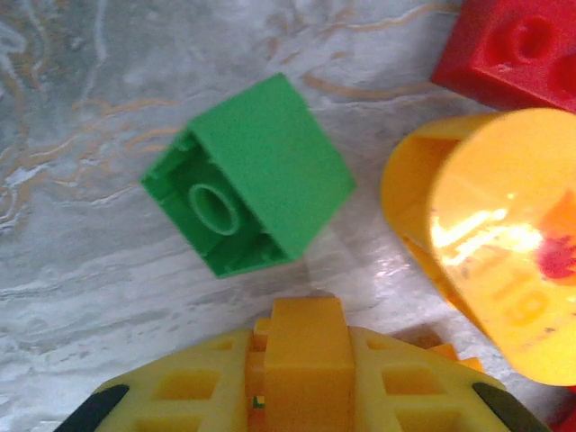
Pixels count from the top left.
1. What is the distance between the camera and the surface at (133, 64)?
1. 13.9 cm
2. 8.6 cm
2
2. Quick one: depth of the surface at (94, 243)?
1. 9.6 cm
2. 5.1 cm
1
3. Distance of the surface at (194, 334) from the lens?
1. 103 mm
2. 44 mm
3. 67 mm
1
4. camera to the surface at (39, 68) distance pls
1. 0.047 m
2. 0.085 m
2
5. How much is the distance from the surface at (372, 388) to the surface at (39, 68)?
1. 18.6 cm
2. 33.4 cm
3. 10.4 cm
3
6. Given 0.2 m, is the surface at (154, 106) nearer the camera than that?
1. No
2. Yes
2
